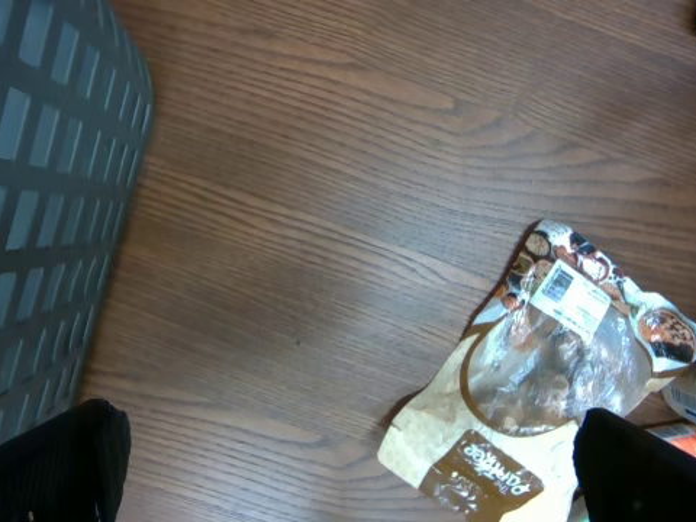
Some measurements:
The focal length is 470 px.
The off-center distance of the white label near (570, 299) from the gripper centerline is 16.3 centimeters to the right.
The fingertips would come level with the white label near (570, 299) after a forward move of 22.8 centimeters.
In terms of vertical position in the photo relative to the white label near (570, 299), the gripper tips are further down.
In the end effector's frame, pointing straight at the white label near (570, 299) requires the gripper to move down.
